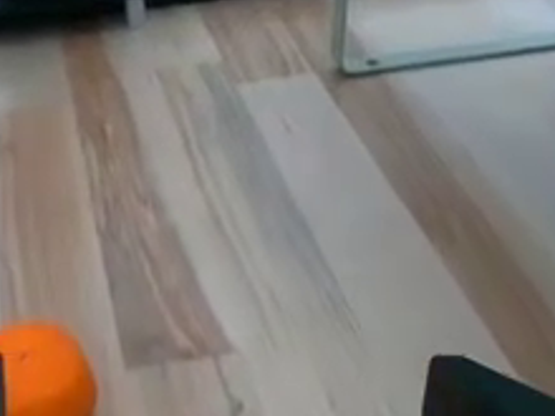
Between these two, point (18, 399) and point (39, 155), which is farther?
point (39, 155)

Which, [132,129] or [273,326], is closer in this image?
[273,326]

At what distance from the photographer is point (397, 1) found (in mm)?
530

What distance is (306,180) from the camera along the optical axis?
38.1cm

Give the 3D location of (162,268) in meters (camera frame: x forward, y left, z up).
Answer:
(0.330, 0.047, -0.025)

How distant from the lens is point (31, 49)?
47.5cm

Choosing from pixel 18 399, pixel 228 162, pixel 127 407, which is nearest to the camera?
pixel 18 399

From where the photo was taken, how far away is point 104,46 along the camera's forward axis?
479 mm

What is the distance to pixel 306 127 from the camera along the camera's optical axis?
41.6 centimetres

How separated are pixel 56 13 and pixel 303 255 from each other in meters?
0.248

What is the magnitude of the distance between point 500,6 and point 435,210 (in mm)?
209

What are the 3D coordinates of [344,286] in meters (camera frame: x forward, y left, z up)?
(0.327, -0.025, -0.031)

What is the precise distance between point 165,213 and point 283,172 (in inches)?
2.40

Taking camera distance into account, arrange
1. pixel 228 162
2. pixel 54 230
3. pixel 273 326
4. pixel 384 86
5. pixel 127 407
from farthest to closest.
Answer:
1. pixel 384 86
2. pixel 228 162
3. pixel 54 230
4. pixel 273 326
5. pixel 127 407

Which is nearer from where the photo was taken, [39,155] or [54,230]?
[54,230]

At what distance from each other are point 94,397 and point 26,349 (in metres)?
0.028

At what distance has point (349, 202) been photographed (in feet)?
1.211

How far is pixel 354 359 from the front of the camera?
29.8cm

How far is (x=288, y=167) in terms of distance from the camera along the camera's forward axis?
38.8 cm

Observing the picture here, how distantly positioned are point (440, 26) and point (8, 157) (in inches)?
10.37

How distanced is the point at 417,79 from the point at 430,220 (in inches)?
4.74

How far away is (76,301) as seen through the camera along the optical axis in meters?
0.313

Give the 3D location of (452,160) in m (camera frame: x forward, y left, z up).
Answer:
(0.398, -0.079, 0.022)
